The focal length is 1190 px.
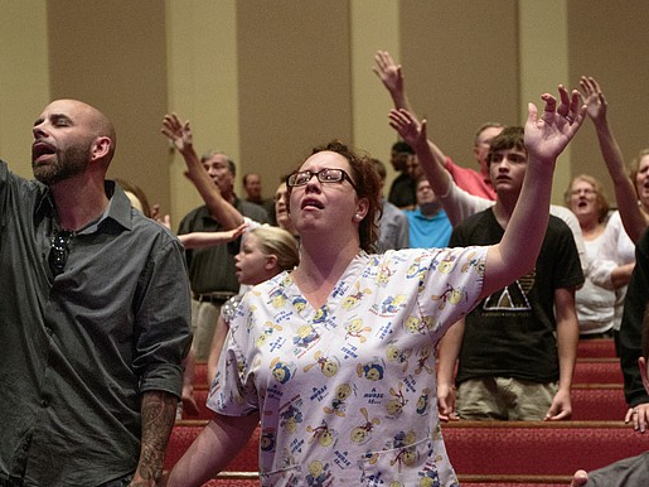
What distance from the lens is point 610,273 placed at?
4.87m

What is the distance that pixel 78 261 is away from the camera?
95.2 inches

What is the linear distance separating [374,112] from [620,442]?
6.06 m

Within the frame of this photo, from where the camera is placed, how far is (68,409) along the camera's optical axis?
7.77ft

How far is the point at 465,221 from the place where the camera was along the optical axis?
12.4 feet

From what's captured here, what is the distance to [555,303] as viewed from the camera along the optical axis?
3.69 meters

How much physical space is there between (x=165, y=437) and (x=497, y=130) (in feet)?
10.0

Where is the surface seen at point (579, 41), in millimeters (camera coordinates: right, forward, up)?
(1865, 8762, 1482)

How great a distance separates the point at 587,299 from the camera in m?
5.20

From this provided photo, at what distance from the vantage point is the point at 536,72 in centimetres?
884

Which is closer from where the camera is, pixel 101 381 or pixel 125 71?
pixel 101 381

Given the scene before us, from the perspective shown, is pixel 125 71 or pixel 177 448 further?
pixel 125 71

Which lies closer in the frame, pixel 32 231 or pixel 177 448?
pixel 32 231

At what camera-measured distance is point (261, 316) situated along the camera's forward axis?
2.23 meters

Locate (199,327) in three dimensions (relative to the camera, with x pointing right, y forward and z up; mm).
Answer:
(-596, 5700, -400)

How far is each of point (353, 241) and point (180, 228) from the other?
12.7 feet

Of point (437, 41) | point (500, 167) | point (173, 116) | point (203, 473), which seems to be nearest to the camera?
point (203, 473)

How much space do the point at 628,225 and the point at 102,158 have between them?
2.02 meters

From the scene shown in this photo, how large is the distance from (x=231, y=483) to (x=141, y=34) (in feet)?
21.4

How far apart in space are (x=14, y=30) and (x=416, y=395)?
301 inches

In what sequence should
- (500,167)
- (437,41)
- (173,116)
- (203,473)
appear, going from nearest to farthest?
(203,473), (500,167), (173,116), (437,41)

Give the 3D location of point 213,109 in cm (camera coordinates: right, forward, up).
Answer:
(-86, 925, 104)

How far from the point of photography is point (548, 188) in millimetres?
2041
